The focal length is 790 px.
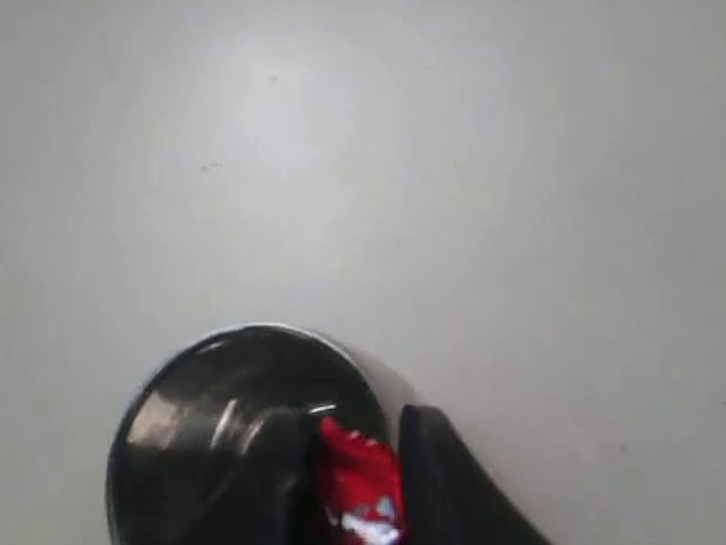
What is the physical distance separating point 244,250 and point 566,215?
111 mm

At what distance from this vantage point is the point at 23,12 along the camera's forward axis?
1.125 feet

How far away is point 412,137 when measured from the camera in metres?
0.276

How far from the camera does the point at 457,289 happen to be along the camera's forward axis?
0.255 meters

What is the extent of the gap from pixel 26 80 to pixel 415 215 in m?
0.181

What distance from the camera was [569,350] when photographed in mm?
240

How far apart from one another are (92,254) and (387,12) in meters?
0.143

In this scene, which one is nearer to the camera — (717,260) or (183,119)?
(717,260)

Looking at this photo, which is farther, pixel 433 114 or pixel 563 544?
pixel 433 114

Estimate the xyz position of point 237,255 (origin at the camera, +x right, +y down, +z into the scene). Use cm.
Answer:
(-4.4, -0.6, 27.9)

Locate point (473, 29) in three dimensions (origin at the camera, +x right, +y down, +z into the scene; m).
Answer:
(0.040, -0.088, 0.284)

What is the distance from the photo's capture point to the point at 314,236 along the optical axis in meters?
0.273

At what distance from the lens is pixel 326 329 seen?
262 millimetres

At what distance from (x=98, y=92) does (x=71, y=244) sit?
6.5cm

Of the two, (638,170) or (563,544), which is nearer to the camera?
(563,544)

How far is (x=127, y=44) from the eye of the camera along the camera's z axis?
32.2cm

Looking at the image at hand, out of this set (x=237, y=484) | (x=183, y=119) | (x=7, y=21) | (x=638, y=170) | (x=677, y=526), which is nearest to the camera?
(x=237, y=484)

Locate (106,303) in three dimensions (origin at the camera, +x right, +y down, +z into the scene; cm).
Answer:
(-9.2, 1.1, 28.6)

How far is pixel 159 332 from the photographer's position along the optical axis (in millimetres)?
276

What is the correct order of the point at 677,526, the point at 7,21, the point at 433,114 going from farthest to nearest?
the point at 7,21 > the point at 433,114 > the point at 677,526

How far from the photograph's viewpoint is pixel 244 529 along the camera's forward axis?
0.269 ft

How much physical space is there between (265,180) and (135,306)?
65mm

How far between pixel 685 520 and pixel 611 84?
0.454ft
